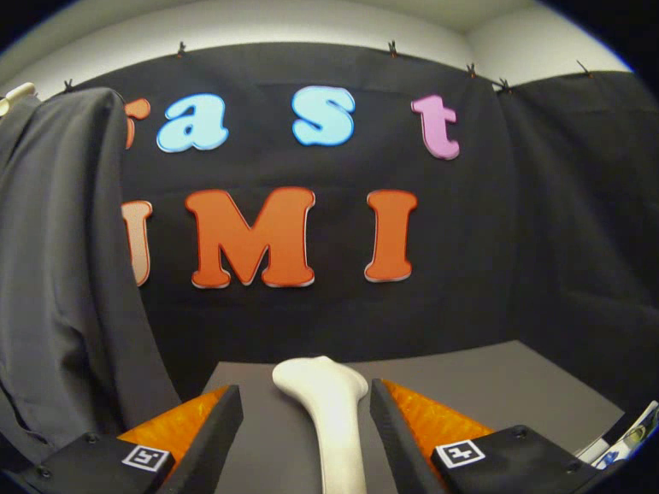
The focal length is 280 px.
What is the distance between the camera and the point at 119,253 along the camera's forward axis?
7.52 inches

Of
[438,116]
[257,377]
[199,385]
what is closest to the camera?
[257,377]

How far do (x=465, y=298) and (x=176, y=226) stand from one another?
3.370ft

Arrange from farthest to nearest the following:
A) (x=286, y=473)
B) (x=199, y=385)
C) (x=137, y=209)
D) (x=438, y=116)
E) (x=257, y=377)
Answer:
1. (x=438, y=116)
2. (x=199, y=385)
3. (x=137, y=209)
4. (x=257, y=377)
5. (x=286, y=473)

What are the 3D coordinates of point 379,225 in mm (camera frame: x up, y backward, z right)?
(80, -873, 156)

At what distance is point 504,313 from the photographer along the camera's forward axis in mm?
984

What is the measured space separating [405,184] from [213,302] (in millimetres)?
743

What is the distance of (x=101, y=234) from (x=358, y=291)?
0.777 metres

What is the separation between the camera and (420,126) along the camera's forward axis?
88.8 cm

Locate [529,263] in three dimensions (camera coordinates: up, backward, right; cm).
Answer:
(-5.2, -94.7, 83.4)

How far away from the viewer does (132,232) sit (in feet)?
2.296

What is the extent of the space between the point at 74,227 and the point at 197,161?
0.692 m

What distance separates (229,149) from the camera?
75.4 cm

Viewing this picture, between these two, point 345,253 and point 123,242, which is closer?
point 123,242

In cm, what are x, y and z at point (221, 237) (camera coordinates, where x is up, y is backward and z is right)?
(3.7, -76.4, -30.8)

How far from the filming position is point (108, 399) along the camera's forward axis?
0.146 m

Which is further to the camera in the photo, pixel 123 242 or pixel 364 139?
pixel 364 139

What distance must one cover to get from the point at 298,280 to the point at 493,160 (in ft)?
3.107

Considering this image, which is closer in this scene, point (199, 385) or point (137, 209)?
point (137, 209)

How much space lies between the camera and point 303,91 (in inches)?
31.46

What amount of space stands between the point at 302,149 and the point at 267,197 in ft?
0.661

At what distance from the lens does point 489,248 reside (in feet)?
3.157

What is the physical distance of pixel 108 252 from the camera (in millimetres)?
177
